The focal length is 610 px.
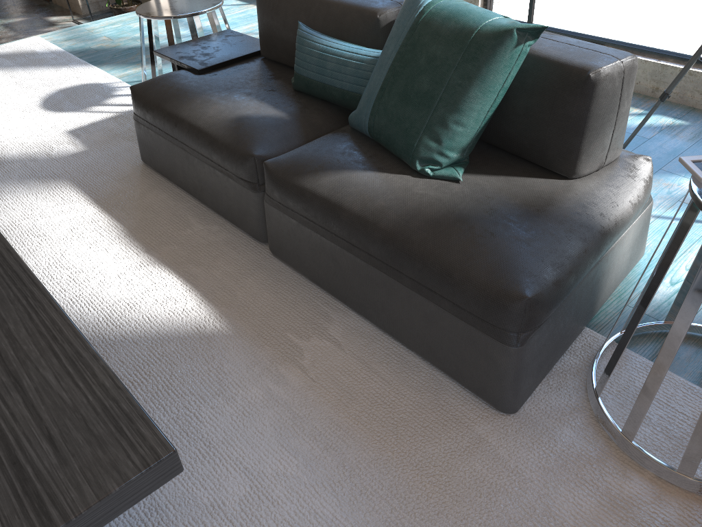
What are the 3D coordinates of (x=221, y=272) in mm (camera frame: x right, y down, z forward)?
(-441, 31, 2064)

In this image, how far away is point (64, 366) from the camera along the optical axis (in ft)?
4.33

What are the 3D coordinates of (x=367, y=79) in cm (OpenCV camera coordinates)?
(5, -61, 202)

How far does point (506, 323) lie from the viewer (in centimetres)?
140

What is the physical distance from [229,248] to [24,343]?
89 centimetres

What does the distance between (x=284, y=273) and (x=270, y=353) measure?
1.25 ft

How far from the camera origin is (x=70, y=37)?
4.51m

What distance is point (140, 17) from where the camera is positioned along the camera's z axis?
309cm

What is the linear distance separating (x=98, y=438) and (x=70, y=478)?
89mm

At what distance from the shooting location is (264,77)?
250 cm

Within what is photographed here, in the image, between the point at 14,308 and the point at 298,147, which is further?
the point at 298,147

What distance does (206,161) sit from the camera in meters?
2.24

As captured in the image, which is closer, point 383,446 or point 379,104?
point 383,446

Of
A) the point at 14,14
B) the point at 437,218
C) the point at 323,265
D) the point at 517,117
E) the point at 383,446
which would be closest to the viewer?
the point at 383,446

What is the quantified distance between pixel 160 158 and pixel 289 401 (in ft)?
4.66

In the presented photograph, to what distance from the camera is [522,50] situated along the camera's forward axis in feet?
5.27

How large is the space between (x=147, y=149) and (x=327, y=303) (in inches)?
49.5

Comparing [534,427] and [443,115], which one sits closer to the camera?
[534,427]

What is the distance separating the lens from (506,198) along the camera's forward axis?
163cm

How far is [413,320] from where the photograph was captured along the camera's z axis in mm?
1641

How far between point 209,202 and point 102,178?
2.09 ft

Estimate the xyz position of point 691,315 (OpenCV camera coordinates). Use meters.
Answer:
(0.68, 0.10, 1.21)

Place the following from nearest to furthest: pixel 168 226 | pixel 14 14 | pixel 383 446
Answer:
pixel 383 446
pixel 168 226
pixel 14 14
